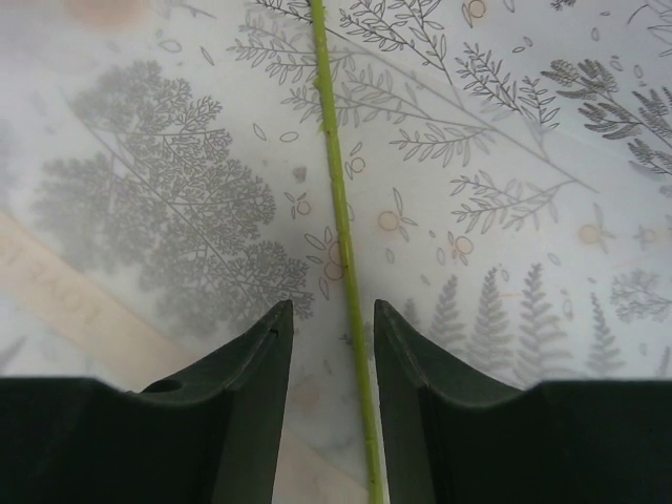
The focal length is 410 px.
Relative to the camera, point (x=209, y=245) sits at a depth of 16.8 cm.
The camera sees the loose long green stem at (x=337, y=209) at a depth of 17.1 cm.
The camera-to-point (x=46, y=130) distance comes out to 16.3 cm.
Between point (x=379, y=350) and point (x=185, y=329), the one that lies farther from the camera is point (x=185, y=329).
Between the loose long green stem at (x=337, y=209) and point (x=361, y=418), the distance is 8.9 cm.
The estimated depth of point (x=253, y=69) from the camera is 16.7 cm.
